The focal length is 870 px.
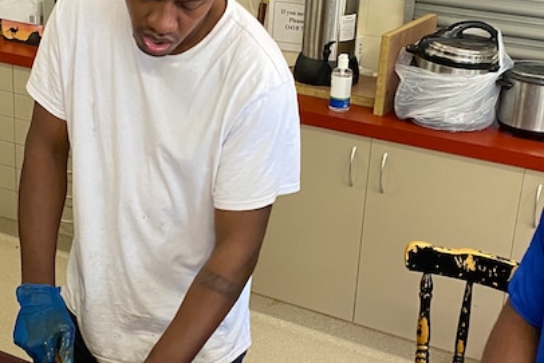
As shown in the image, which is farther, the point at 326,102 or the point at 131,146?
the point at 326,102

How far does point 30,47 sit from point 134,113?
7.92 ft

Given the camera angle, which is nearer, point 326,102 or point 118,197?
point 118,197

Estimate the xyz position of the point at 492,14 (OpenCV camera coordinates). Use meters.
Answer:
(0.84, -0.64, 3.35)

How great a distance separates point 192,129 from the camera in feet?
4.97

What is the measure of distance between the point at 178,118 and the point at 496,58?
1788 millimetres

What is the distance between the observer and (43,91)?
1.63 m

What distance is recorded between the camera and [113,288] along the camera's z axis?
1.63m

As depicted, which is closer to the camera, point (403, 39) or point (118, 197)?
point (118, 197)

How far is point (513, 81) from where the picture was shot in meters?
2.97

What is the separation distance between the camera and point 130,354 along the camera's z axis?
1.65 m

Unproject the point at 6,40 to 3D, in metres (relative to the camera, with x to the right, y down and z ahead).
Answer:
(-1.20, -0.63, 3.88)

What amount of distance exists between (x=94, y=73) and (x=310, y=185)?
1.77 m

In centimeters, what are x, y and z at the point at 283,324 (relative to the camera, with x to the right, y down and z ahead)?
(4, 57, 347)

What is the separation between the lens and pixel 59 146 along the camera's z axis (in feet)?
5.55

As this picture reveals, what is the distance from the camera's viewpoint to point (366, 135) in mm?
3093

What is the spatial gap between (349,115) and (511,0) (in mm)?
781

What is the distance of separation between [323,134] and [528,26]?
0.88 metres

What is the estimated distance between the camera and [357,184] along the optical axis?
125 inches

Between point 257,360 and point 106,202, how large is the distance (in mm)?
1734

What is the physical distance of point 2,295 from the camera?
139 inches
